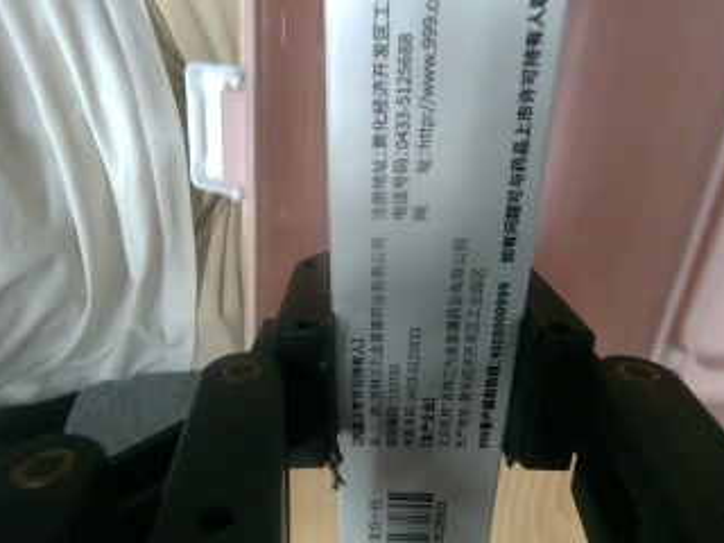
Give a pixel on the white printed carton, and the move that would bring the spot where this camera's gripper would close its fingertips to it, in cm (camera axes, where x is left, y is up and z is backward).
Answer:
(437, 148), offset (-0.2, 2.4, 4.3)

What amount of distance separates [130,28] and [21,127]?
81mm

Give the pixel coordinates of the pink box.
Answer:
(654, 170)

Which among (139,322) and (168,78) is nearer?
(168,78)

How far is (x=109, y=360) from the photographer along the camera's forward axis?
0.388 meters

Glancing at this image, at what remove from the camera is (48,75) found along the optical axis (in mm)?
264

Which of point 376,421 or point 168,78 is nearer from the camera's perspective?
point 376,421

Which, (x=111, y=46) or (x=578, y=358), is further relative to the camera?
(x=111, y=46)

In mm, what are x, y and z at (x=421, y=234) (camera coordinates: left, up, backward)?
(-9, 6, -74)

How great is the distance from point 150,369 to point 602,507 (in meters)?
0.424

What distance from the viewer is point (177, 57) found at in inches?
11.72

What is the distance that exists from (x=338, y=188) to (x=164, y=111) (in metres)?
0.267

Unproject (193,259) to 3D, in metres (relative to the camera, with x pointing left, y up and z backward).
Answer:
(0.120, 0.009, -0.350)

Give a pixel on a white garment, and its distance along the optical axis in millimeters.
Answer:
(28, 204), 272 millimeters

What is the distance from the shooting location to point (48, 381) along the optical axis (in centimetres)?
40.0

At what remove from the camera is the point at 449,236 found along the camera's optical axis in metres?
0.074

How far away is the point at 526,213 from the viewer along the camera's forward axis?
0.238 feet

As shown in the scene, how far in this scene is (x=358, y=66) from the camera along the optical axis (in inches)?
2.57

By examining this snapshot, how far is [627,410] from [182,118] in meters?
0.306

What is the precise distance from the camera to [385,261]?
7.6 cm
